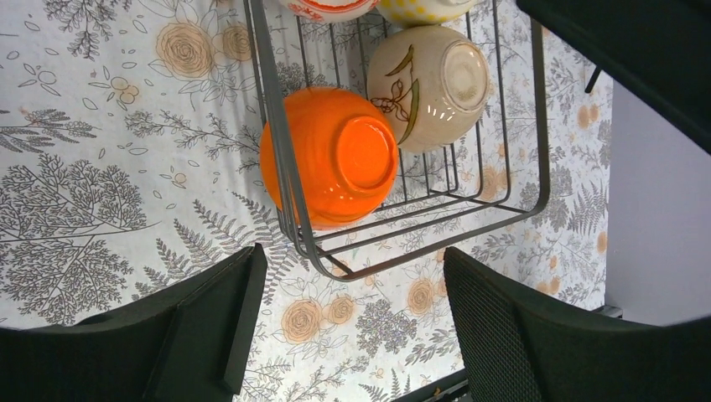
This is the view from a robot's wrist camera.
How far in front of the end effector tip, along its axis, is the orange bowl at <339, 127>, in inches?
4.6
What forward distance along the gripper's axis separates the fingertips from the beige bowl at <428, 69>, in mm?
189
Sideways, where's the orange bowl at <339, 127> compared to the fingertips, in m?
left 0.010
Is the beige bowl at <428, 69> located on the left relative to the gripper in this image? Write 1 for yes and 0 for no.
0
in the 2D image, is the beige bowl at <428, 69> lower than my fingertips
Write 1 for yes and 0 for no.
0
